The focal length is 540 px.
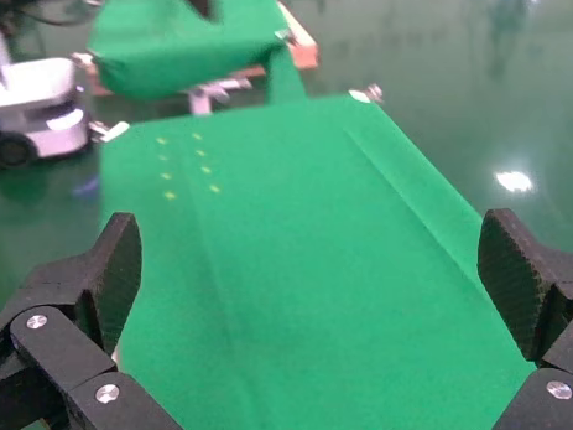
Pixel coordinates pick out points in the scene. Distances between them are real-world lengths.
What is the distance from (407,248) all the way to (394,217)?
65mm

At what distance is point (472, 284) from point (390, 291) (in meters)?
0.102

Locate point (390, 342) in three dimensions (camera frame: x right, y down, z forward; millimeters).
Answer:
(117, 144, 617)

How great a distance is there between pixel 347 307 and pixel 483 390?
0.175m

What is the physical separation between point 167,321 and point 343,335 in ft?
0.689

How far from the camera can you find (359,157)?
2.963 feet

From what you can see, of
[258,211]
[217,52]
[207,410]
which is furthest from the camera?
[217,52]

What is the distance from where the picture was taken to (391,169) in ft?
2.867

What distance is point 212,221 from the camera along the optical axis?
0.795 m

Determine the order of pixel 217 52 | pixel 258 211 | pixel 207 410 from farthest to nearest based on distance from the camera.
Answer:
pixel 217 52
pixel 258 211
pixel 207 410

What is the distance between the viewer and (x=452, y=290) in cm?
67.1

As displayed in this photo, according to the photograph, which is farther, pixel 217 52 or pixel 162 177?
pixel 217 52

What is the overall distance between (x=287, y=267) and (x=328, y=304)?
0.082m

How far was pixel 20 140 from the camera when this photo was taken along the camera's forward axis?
172.5 centimetres

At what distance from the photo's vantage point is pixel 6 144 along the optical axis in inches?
67.63

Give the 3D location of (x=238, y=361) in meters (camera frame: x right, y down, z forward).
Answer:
(-0.054, 0.162, 0.606)

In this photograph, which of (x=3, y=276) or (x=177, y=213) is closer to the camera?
(x=177, y=213)

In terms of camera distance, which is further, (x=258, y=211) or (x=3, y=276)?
(x=3, y=276)

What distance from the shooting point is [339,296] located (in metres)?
0.671

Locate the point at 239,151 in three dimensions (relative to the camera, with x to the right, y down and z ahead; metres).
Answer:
(-0.082, -0.110, 0.937)

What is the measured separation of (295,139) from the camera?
3.155ft

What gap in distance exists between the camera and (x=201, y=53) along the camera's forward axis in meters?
1.308

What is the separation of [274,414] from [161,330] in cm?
17.4
